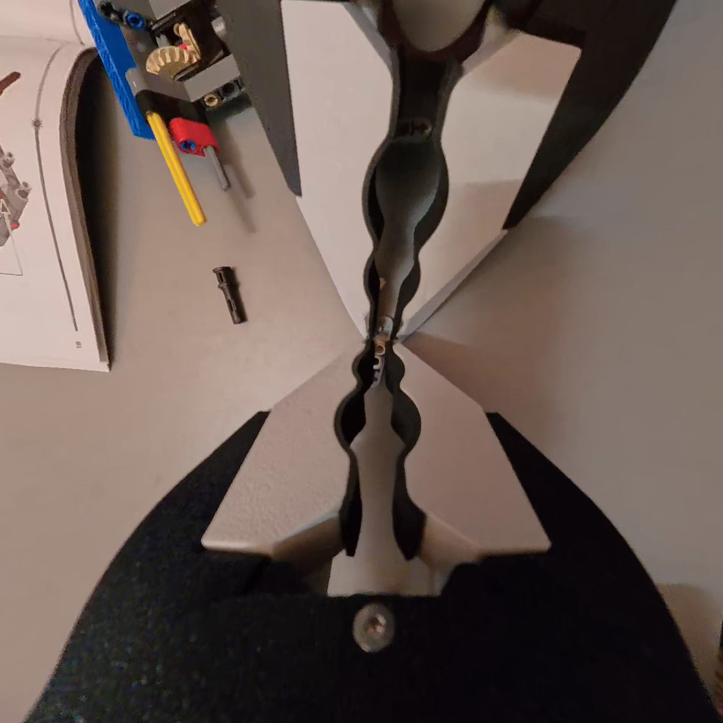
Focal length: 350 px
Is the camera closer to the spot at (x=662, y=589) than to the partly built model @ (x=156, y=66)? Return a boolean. false
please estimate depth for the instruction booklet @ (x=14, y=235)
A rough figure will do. approx. 6 inches
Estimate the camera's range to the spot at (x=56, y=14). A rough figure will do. approx. 6 inches
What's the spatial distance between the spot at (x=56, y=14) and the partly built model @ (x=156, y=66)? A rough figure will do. approx. 2 inches
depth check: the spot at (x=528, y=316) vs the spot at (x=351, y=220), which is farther the spot at (x=528, y=316)
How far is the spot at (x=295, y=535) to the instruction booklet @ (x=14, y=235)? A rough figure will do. approx. 7 inches
